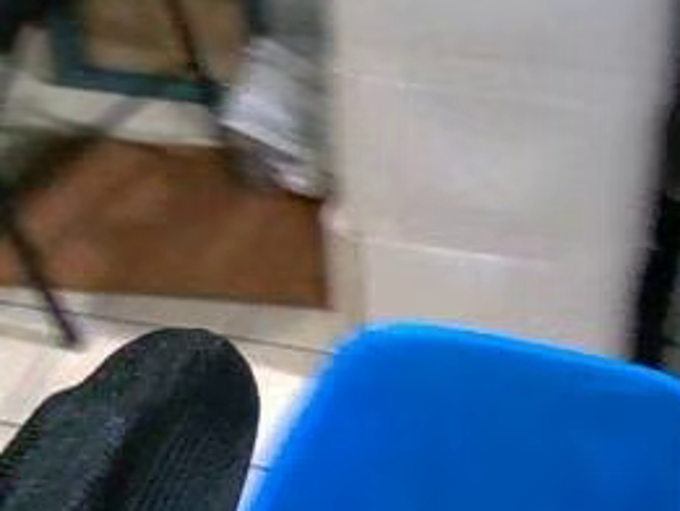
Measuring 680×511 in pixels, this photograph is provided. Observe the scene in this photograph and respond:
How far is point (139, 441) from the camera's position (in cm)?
7.7

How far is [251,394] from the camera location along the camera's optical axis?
0.106 m

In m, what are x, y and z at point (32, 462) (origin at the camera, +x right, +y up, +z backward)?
(-0.020, -0.014, -0.075)

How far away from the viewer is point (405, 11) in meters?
0.896

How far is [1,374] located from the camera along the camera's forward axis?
1.216m

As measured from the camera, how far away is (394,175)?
984 mm

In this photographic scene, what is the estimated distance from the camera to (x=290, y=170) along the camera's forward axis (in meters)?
1.417

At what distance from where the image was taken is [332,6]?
92.7 cm

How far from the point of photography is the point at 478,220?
981mm

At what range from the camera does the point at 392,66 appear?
925mm

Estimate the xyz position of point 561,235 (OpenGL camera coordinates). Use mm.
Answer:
(204, 18, -962)

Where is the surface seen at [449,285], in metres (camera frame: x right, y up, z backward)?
(0.108, -0.030, -1.032)

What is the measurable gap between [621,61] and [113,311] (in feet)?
2.262
